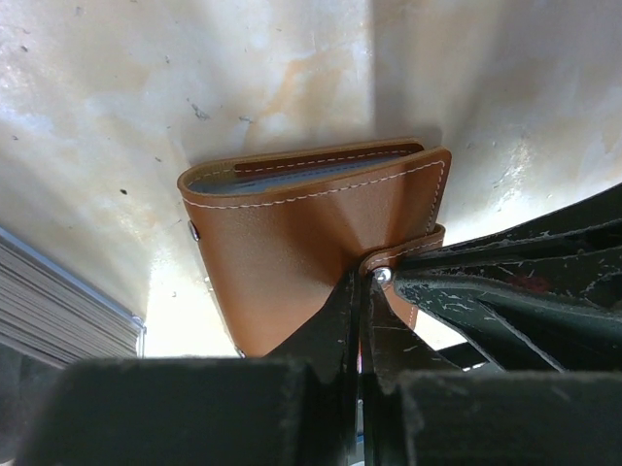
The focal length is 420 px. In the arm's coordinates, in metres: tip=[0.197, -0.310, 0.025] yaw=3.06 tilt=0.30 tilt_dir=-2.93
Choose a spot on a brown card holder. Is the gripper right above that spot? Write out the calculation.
Brown card holder: at (300, 214)
Going straight down, the gripper lands at: (344, 251)
Gap right in the picture ≈ -0.017 m
Gap up in the picture ≈ 0.037 m
Picture right, in the arm's axes = (cos(yaw), sin(yaw)) = (cos(3.06), sin(3.06)) = (-0.997, 0.082)
Picture up, in the arm's axes = (-sin(yaw), cos(yaw)) = (-0.082, -0.997)
Move = gap right * picture right + gap up * picture up = -0.017 * (-0.997, 0.082) + 0.037 * (-0.082, -0.997) = (0.014, -0.038) m
New position = tip + move = (0.197, -0.310) + (0.014, -0.038) = (0.211, -0.348) m
Distance to move = sqrt(0.014^2 + (-0.038)^2) = 0.040 m
Lined up (within 0.02 m)? 0.040 >= 0.02, so no
